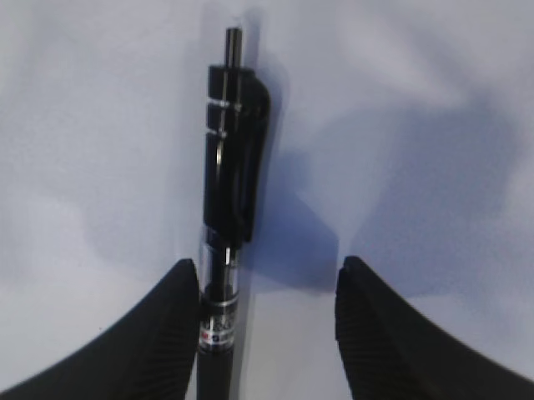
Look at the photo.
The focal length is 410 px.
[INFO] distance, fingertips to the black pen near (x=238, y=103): 0.050 meters
